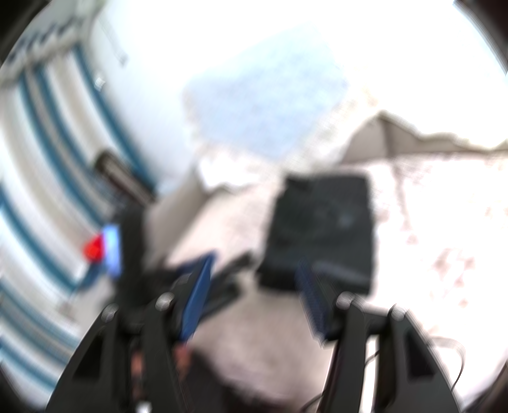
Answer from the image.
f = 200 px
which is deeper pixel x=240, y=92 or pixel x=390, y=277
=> Pixel x=240, y=92.
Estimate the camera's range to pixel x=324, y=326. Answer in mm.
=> Around 65 millimetres.
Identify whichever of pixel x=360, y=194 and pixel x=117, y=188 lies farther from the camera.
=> Pixel x=117, y=188.
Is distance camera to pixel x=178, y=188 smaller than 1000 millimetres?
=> Yes.
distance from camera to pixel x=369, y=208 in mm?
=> Around 324 millimetres.
